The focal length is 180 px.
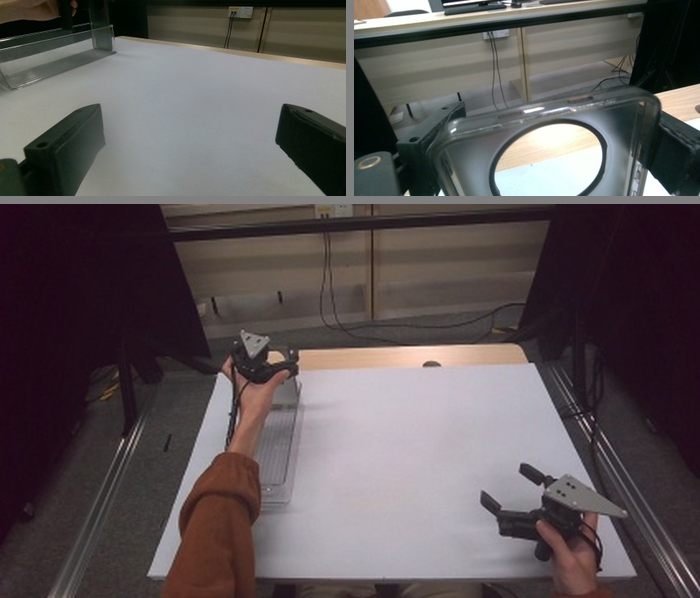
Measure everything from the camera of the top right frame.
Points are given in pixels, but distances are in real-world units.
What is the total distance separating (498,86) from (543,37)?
59.5cm

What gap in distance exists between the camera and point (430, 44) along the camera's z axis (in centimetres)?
111.8

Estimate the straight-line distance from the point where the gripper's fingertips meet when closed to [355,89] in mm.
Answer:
1059

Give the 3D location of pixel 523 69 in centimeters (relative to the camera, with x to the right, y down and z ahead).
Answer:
(-3.0, -22.6, 142.5)

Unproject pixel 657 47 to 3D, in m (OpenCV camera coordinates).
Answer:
(0.893, -0.344, 1.205)

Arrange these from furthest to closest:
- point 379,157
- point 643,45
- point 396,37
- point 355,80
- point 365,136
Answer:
point 643,45, point 365,136, point 355,80, point 396,37, point 379,157

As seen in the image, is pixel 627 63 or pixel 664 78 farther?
pixel 627 63

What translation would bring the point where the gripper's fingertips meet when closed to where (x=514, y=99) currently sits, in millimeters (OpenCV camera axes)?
(-126, 12, 1509)

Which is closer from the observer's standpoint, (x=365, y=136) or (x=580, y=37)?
(x=365, y=136)

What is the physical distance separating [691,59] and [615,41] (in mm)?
591

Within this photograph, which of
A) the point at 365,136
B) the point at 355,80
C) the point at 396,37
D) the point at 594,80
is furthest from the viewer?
the point at 594,80

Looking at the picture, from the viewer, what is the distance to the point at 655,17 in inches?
42.50

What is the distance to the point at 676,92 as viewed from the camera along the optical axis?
0.38m

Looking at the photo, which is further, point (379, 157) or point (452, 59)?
point (452, 59)

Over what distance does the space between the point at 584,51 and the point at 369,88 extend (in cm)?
149.4

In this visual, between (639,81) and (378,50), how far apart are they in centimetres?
176.3

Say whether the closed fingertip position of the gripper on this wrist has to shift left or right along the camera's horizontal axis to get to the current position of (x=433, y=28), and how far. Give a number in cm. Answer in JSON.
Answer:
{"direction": "left", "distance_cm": 41.4}

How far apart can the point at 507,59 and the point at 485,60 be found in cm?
16.5

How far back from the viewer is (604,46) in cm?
159.8

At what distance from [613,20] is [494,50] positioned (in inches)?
40.99

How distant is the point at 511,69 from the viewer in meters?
1.39

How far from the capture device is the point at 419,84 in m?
1.21

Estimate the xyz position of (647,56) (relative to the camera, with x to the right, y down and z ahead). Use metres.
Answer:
(0.841, -0.294, 1.229)

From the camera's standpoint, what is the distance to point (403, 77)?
115.0cm

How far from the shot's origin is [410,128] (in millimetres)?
1453

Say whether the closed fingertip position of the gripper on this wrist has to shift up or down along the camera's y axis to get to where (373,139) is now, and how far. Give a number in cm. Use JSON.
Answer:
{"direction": "down", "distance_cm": 20.6}

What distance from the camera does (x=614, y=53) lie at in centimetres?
167.6
